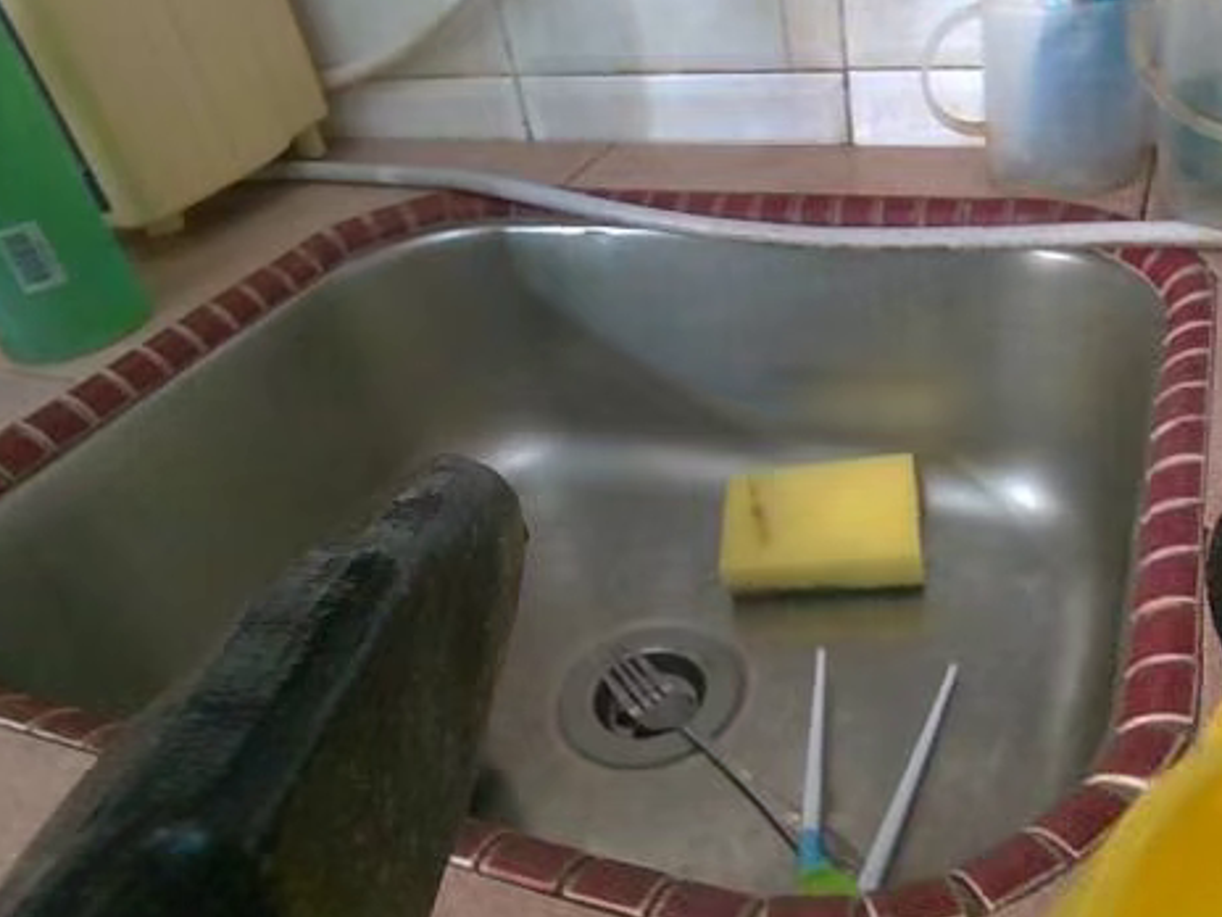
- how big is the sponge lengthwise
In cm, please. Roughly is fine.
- 9 cm
